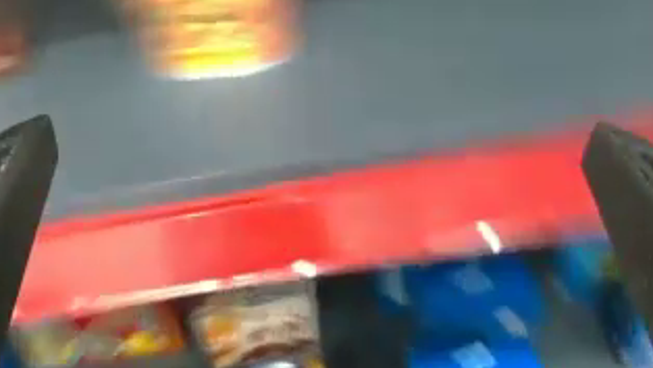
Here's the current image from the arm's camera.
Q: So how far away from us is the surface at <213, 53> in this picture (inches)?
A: 12.4
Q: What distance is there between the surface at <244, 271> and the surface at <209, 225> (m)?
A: 0.026
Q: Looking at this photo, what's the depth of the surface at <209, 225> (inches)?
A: 10.8
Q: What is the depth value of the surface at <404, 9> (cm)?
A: 34.7
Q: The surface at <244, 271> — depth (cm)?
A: 28.6
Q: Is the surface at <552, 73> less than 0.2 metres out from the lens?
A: No.
